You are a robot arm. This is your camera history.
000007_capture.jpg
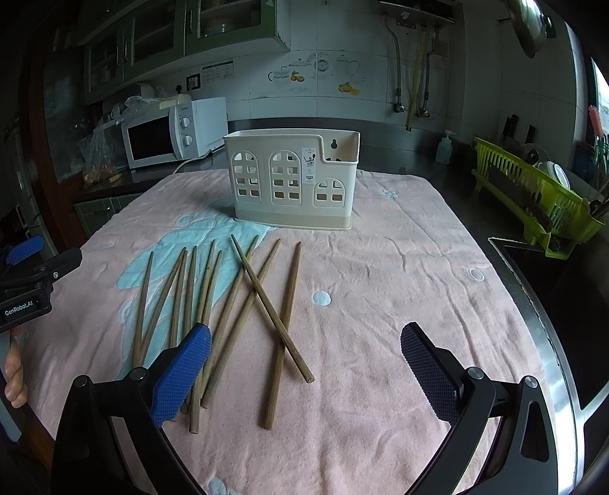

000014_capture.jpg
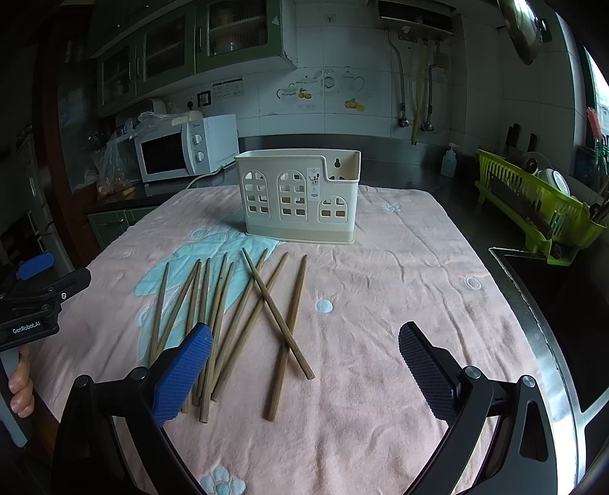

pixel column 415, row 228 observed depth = 419 millimetres
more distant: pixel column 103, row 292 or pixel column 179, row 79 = Pixel column 179, row 79
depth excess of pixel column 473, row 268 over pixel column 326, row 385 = 121 millimetres
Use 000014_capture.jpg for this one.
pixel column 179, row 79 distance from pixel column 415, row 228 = 1052 millimetres
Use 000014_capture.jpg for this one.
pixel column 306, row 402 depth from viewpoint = 178 millimetres
